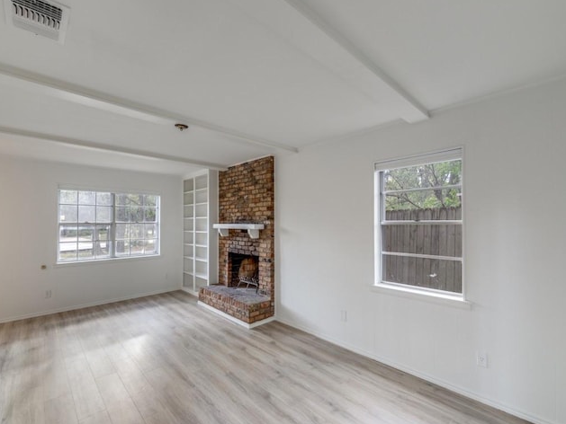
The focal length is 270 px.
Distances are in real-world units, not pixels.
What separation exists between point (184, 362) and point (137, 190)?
383 centimetres

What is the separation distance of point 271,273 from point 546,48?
3.74 m

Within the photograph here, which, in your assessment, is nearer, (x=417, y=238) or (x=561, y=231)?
(x=561, y=231)

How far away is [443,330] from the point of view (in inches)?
101

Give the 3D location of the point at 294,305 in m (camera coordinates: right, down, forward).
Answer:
(0.17, 1.37, 3.96)

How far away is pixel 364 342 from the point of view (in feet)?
10.3

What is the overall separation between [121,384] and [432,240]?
334cm

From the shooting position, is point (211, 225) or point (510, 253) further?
point (211, 225)

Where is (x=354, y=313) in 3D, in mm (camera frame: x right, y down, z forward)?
(857, 1205, 3238)

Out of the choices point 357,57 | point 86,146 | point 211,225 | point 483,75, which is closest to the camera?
point 357,57

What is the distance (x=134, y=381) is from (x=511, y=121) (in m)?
4.10

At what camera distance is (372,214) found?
308cm

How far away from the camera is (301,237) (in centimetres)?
387

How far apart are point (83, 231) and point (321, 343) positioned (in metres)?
4.69

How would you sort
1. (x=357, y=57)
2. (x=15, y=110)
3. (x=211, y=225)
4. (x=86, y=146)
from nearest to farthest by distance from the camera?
(x=357, y=57) < (x=15, y=110) < (x=86, y=146) < (x=211, y=225)

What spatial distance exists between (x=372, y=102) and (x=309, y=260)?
2.17 m

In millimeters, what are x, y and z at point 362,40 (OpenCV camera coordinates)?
(462, -1001, 1582)

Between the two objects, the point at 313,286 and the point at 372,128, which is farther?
the point at 313,286

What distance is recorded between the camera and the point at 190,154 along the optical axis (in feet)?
13.9

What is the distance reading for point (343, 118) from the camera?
279cm

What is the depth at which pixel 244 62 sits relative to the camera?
177 centimetres

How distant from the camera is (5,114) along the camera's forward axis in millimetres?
2549

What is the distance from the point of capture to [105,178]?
17.0 feet
